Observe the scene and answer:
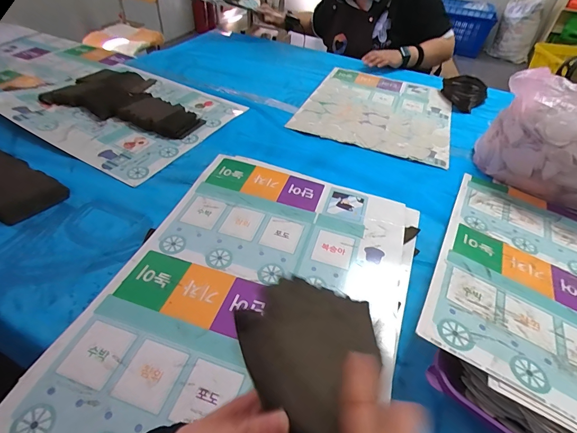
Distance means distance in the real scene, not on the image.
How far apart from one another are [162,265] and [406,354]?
13.95 inches

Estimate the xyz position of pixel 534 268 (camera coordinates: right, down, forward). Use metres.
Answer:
(0.370, 0.078, 0.494)

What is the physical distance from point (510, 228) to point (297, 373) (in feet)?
1.69

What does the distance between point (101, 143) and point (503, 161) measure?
83.5cm

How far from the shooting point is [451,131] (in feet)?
2.77

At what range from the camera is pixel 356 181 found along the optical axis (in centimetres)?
67.5

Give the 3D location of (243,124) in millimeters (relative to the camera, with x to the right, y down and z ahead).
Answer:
(-105, -217, 774)

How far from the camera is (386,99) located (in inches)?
37.02

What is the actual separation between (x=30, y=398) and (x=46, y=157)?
1.857ft

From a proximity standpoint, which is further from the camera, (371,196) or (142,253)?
(371,196)

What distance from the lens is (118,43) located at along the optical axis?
2.03 meters

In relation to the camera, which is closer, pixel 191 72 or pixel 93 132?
pixel 93 132

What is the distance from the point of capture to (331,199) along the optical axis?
0.61m

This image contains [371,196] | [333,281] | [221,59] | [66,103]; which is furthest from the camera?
[221,59]

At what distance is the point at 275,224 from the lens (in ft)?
1.80

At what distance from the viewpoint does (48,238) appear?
50.4 centimetres

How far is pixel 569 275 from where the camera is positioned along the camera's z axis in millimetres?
492

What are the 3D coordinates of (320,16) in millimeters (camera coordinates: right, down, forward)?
(131, -822, 1348)

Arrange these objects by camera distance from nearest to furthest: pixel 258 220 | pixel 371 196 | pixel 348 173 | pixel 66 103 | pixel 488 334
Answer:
1. pixel 488 334
2. pixel 258 220
3. pixel 371 196
4. pixel 348 173
5. pixel 66 103

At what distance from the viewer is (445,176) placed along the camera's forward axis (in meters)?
0.68

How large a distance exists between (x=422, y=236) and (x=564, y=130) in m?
0.30

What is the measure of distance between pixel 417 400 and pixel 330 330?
0.675 ft

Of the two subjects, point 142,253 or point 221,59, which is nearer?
point 142,253
